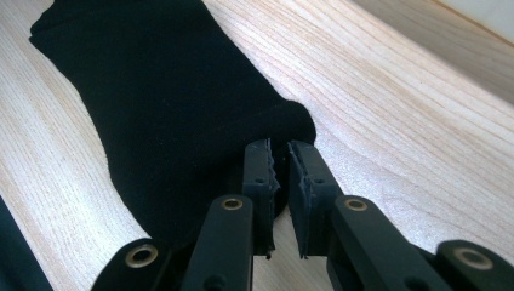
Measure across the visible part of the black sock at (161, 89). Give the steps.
Physical size ≈ 7.7 cm
Opposite edges: (102, 139), (226, 36)
Apparent size = √((226 - 102)² + (139 - 36)²) = 161 px
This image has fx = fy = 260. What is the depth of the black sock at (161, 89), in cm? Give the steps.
Depth = focal length × physical size / apparent size = 260 × 7.7 / 161 = 12.4 cm
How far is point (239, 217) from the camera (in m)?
0.063
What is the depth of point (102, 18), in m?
0.146
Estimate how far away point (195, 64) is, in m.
0.123
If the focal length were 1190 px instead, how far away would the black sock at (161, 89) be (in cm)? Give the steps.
Depth = focal length × physical size / apparent size = 1190 × 7.7 / 161 = 56.9 cm
